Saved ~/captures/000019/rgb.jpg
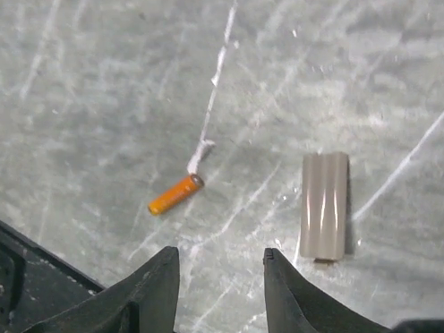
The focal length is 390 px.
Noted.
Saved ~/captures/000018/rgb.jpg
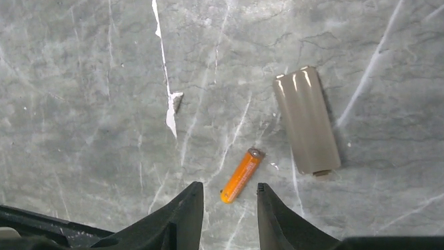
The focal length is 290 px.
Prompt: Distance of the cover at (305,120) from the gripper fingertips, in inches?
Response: The gap from the gripper tips to the cover at (305,120) is around 2.1 in.

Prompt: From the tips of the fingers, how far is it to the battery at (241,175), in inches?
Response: The Euclidean distance from the gripper fingertips to the battery at (241,175) is 1.5 in.

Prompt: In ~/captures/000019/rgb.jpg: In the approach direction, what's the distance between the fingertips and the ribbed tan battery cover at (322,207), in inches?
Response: The axial distance from the jaws to the ribbed tan battery cover at (322,207) is 2.0 in.

